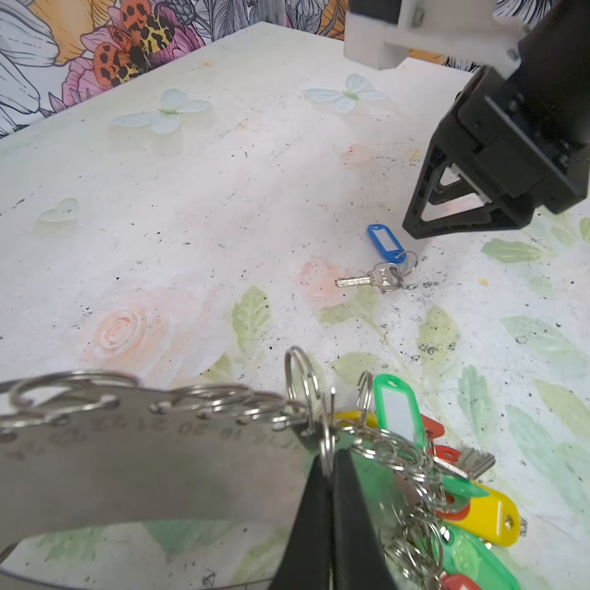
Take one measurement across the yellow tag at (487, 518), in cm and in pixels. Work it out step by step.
Actual size: about 2.3 cm
Endpoints: (479, 537), (500, 492)
Size in pixels = sqrt((500 - 479)^2 + (537 - 492)^2) = 50 px
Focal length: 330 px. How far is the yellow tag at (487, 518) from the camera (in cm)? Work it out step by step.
Distance from the camera = focal length * actual size / size in pixels = 330 * 2.3 / 50 = 15.2 cm
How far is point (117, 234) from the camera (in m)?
0.296
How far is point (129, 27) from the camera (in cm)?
49.5
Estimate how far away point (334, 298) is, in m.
0.258
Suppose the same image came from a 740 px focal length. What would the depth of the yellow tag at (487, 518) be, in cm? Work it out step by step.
Distance from the camera = focal length * actual size / size in pixels = 740 * 2.3 / 50 = 34.0 cm
